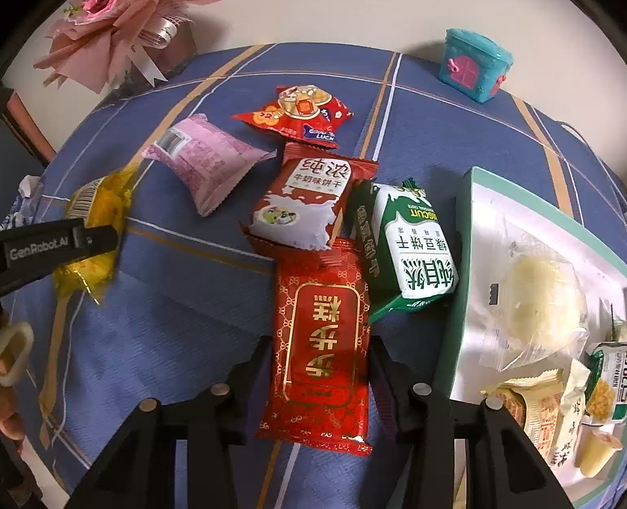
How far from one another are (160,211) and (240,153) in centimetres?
7.8

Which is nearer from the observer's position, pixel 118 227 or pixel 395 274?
pixel 395 274

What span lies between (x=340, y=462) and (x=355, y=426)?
27 millimetres

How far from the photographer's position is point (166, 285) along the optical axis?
139mm

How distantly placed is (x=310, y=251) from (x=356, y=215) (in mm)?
33

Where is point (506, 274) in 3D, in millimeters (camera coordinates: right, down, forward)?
(98, 8, 99)

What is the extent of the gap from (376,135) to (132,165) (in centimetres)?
23.7

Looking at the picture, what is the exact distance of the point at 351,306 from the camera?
0.117 metres

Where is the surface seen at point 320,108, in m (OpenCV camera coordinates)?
(0.005, -0.107, 0.161)

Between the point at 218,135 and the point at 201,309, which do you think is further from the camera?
the point at 218,135

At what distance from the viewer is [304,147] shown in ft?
0.495

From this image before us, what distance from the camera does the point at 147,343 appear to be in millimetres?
124

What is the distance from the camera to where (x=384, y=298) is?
0.349ft

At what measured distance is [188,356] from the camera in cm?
12.1

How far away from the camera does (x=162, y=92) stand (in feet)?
0.891

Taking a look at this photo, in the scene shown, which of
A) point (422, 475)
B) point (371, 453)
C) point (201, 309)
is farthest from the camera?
point (201, 309)

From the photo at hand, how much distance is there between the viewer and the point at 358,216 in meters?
0.127

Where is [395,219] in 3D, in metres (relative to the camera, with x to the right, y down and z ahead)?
(0.038, -0.017, 0.112)

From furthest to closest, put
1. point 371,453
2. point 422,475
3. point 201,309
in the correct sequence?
point 201,309 > point 371,453 > point 422,475

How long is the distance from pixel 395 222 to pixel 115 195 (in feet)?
0.633

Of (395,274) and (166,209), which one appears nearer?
(395,274)

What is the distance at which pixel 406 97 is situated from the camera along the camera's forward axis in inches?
8.19

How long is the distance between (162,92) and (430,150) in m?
0.378
